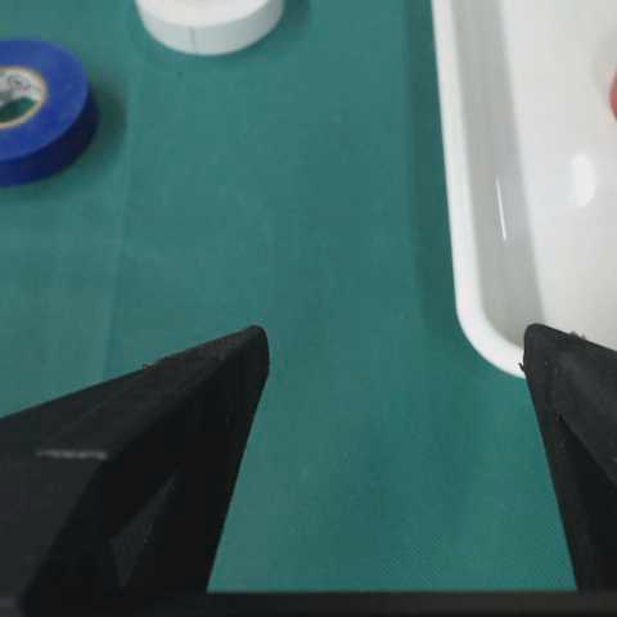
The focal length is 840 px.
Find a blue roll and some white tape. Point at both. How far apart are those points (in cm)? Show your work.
Blue roll: pixel (46, 102), depth ~ 37.4 cm
White tape: pixel (193, 26), depth ~ 40.1 cm
Offset across the image ~ 7.3 cm
Depth offset = 40.1 - 37.4 = 2.7 cm
Straight-line distance = sqrt(offset across the image**2 + depth offset**2) = sqrt(7.3**2 + 2.7**2) = 7.8 cm
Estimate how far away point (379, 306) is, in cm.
34.9
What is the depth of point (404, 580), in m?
0.297
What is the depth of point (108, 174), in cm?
37.8
